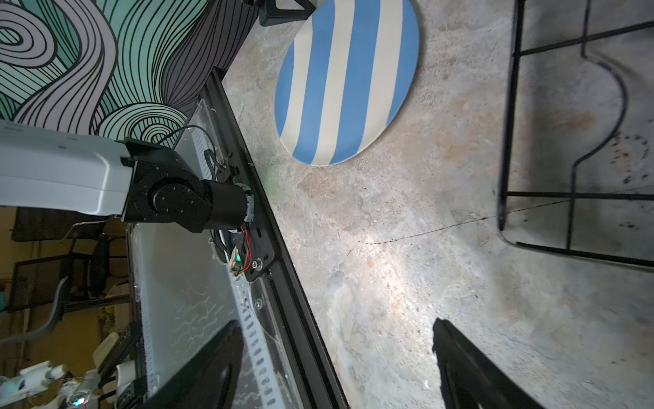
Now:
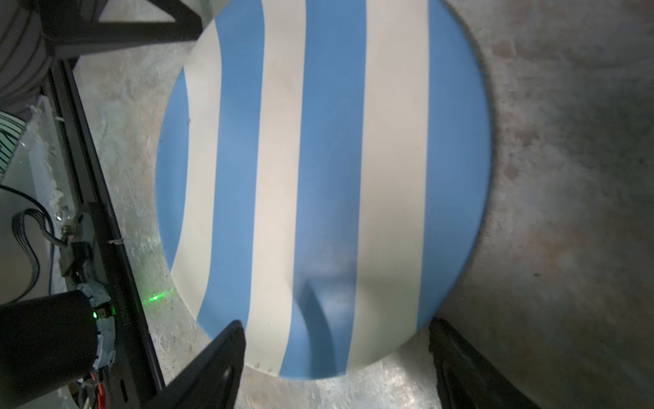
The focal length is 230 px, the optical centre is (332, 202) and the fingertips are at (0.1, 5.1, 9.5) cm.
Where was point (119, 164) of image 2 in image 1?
[251, 124]
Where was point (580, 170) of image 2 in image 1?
[471, 69]
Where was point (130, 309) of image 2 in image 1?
[259, 196]
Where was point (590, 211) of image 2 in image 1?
[475, 84]
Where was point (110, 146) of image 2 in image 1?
[246, 116]
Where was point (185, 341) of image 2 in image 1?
[291, 202]
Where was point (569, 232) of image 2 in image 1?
[467, 95]
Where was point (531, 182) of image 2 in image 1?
[453, 79]
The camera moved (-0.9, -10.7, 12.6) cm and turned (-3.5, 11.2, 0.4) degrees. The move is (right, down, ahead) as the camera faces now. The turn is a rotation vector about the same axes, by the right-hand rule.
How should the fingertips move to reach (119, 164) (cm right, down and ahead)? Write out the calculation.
In image 1: (251, 124)
Lens distortion: small
Corrected for the turn = (251, 124) rotated by (3.5, -11.2, -0.4) degrees = (192, 100)
Shift in x = 192 - 119 = 73 px
Pixels from centre = 192 - 332 = -140 px
Depth = (focal length · move right - pixels from centre · move ahead) / shift = (230 · (-0.9) - (-140) · 12.6) / 73 = (-207 - (-1764)) / 73 = 1557 / 73 = 21.3 cm
Right of the camera ≈ -19.9 cm
Down from the camera ≈ -3.3 cm
From the fingertips = (right, down, depth) - fingertips = (-19.9, -3.3, 21.3) - (0.1, 5.1, 9.5) = (-20.0, -8.4, 11.8) cm
Between the fingers? no
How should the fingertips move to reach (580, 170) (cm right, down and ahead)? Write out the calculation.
In image 1: (471, 69)
Lens distortion: small
Corrected for the turn = (471, 69) rotated by (3.5, -11.2, -0.4) degrees = (418, 62)
Shift in x = 418 - 580 = -162 px
Pixels from centre = 418 - 332 = 86 px
Depth = (focal length · move right - pixels from centre · move ahead) / shift = (230 · (-0.9) - 86 · 12.6) / (-162) = (-207 - 1083.6) / (-162) = -1290.6 / (-162) = 8.0 cm
Right of the camera = (x - centre x) · depth / focal length = (580 - 332) · 8.0 / 230 = 8.6 cm
Down from the camera = (y - centre y) · depth / focal length = (170 - 202) · 8.0 / 230 = -1.1 cm
From the fingertips = (right, down, depth) - fingertips = (8.6, -1.1, 8.0) - (0.1, 5.1, 9.5) = (8.5, -6.2, -1.5) cm
Between the fingers? no
